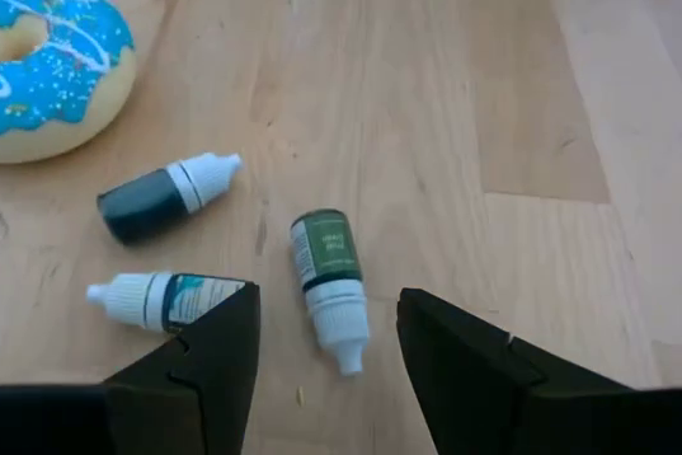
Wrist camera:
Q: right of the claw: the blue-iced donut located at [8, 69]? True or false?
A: False.
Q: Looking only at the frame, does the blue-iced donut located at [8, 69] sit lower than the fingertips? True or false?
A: False.
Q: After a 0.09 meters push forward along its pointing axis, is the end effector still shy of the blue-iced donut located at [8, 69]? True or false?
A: False.
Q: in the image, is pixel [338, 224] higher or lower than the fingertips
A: Higher.
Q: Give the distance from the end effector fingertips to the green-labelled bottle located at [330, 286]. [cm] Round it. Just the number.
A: 1
